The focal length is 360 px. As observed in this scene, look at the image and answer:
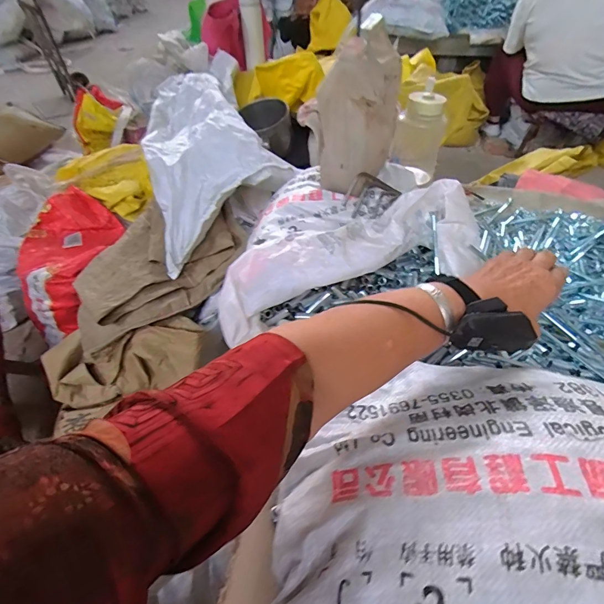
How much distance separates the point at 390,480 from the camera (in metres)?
0.277

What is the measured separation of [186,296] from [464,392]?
55.5 cm

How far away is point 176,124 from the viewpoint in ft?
3.224

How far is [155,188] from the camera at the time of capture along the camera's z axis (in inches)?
31.57

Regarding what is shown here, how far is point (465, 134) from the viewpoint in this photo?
1990 mm

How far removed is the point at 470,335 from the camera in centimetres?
30.9

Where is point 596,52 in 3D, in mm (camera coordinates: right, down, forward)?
(1158, -979, 1433)

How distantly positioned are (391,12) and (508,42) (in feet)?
1.863

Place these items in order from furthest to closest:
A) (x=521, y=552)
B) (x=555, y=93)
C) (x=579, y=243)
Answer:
(x=555, y=93)
(x=579, y=243)
(x=521, y=552)

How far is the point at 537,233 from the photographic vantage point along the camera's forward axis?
67.6cm

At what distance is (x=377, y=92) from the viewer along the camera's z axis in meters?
0.520

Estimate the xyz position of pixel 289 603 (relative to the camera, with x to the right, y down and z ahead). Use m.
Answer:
(-0.009, 0.214, 0.259)

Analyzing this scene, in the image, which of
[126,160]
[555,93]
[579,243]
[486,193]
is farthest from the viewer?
[555,93]

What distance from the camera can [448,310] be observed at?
0.338m

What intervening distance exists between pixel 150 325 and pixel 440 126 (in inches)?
25.76

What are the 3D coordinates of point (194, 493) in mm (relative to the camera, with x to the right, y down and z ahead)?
(-56, 100, 189)

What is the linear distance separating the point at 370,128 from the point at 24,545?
583mm

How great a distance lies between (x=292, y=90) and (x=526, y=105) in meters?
1.296

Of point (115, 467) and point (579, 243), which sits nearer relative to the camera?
point (115, 467)

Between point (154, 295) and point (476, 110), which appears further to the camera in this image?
point (476, 110)

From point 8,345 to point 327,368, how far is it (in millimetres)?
1286

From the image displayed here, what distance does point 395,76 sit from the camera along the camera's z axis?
569 millimetres
